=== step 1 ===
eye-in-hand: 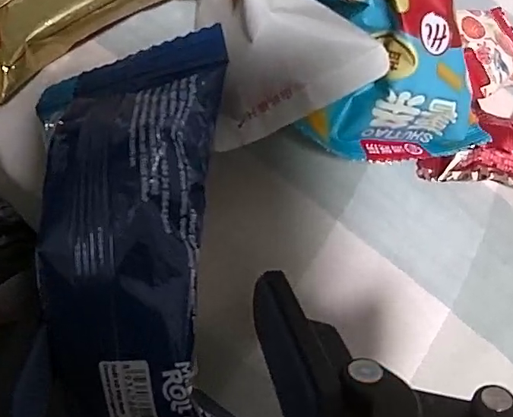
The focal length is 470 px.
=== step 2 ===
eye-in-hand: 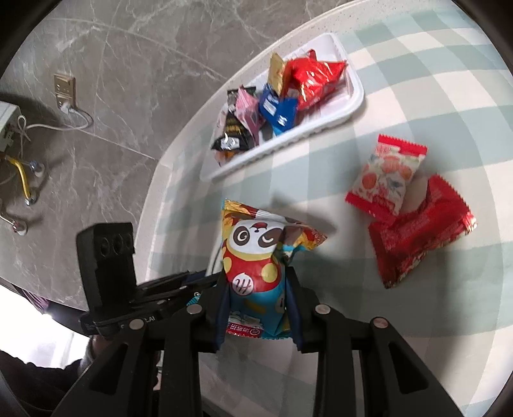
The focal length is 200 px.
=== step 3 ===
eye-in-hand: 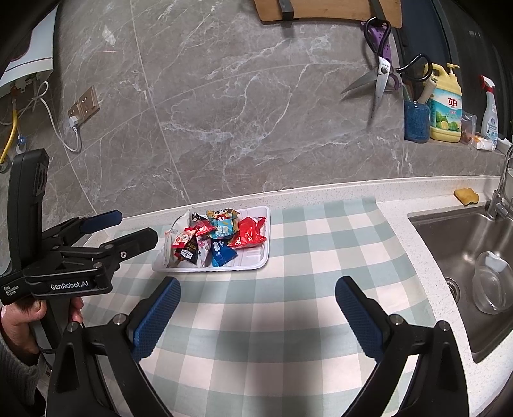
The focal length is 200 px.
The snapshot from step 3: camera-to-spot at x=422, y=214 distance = 39 cm
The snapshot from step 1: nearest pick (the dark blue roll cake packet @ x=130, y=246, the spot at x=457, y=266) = the dark blue roll cake packet @ x=130, y=246
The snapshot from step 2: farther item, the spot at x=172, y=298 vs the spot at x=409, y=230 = the spot at x=172, y=298
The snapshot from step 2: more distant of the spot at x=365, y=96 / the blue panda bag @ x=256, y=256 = the spot at x=365, y=96
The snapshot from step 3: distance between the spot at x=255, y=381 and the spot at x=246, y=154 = 44 cm
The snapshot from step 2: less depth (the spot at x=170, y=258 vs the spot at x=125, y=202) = the spot at x=170, y=258
